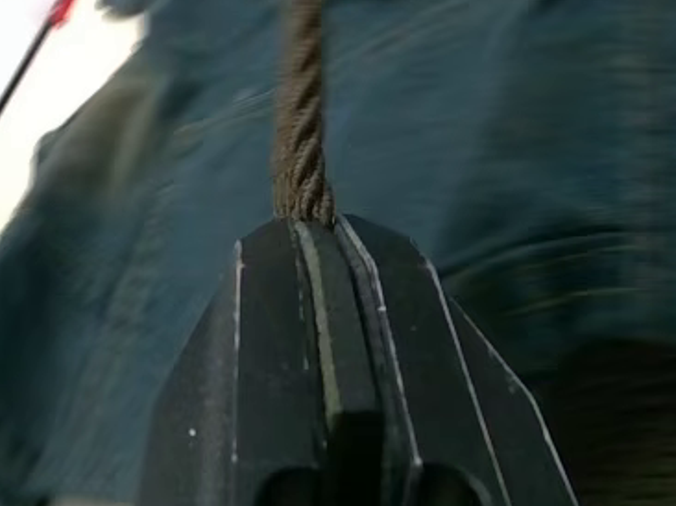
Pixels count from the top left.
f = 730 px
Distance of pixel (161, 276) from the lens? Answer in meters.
0.255 meters
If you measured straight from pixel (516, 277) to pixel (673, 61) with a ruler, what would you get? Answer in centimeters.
5.2 centimeters
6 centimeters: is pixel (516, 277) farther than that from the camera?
Yes
